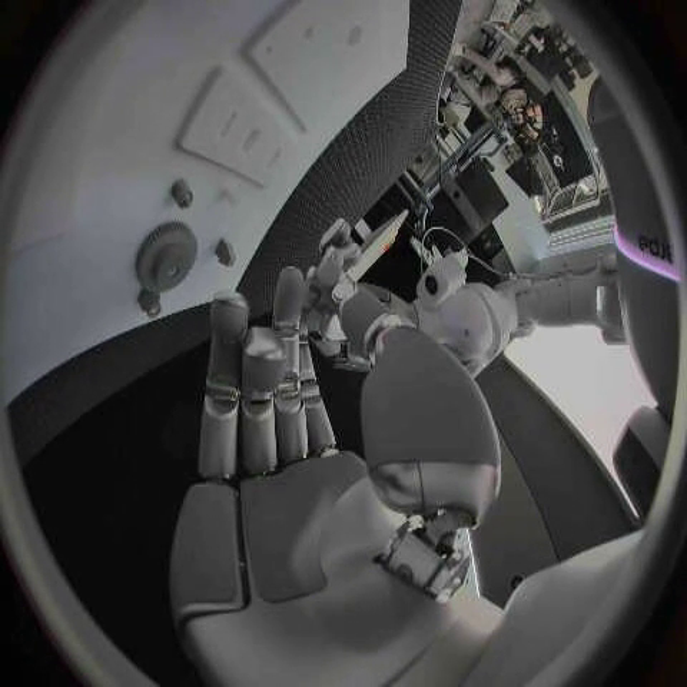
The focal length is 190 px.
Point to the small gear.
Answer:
(168, 262)

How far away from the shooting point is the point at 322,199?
12.24 inches

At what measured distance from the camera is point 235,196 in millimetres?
156

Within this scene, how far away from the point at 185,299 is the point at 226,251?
0.264ft

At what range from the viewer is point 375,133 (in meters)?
0.24

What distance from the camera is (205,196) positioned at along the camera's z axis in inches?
4.95

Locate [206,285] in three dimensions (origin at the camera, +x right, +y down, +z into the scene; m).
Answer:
(-0.177, -0.063, 0.219)

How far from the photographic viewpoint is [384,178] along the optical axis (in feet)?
1.43

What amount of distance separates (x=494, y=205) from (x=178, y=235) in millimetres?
1292

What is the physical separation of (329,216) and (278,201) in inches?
7.81

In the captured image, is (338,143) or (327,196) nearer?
(338,143)

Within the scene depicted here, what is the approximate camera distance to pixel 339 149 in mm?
223

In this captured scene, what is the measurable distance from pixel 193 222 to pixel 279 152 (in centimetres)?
10.0

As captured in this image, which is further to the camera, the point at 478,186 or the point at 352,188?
the point at 478,186

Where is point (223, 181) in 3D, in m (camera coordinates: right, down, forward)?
(-0.102, -0.117, 0.130)

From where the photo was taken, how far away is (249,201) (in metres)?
0.18

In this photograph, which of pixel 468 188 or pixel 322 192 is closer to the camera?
pixel 322 192

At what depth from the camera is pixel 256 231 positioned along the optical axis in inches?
9.16
